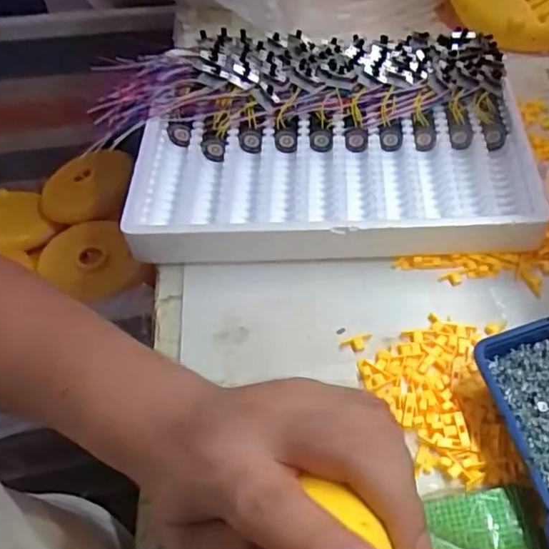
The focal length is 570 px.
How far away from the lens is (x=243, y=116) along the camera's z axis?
1.782 ft

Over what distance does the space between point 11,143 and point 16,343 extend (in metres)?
0.938

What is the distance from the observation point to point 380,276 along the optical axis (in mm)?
463

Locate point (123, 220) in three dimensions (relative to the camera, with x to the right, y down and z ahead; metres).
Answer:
(-0.112, -0.040, 0.466)

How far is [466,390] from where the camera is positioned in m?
0.387

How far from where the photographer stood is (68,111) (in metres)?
1.095

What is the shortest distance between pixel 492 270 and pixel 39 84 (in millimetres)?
892

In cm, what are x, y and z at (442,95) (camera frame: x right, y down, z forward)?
(16.2, -17.1, 53.0)

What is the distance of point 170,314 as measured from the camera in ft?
1.538

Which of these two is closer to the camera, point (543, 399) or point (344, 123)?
point (543, 399)

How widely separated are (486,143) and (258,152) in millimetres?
214

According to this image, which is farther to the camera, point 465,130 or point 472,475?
point 465,130

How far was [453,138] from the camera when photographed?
518 millimetres

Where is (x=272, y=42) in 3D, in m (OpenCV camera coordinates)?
(0.002, -0.228, 0.580)

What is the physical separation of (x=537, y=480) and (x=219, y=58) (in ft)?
1.511

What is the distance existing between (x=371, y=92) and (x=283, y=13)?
19.8cm

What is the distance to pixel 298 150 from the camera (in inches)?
21.21

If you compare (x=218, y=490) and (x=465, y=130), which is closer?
(x=218, y=490)

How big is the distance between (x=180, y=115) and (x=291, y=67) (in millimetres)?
113

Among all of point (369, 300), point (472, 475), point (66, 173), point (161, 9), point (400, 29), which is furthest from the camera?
point (66, 173)

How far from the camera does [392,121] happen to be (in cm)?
51.9

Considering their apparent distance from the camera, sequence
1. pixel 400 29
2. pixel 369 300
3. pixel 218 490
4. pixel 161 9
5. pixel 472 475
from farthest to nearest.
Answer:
pixel 161 9 → pixel 400 29 → pixel 369 300 → pixel 472 475 → pixel 218 490

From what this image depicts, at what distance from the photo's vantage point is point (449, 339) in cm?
41.4
